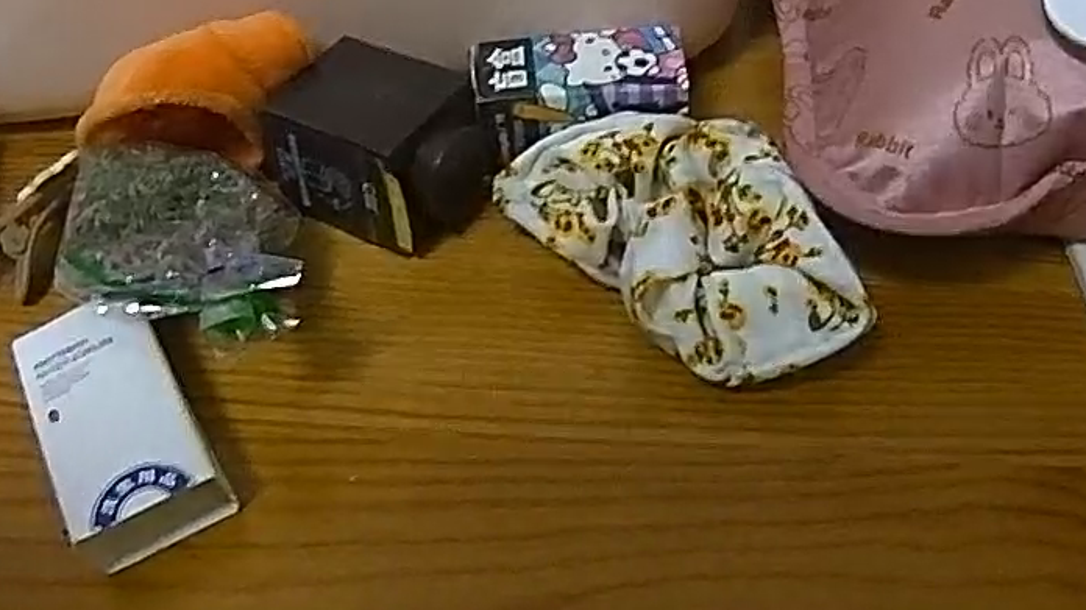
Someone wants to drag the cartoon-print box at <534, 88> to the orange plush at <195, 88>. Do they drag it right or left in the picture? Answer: left
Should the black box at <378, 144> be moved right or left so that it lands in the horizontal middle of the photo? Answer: right
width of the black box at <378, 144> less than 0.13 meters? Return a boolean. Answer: true
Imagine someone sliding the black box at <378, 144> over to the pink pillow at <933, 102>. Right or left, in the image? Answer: right
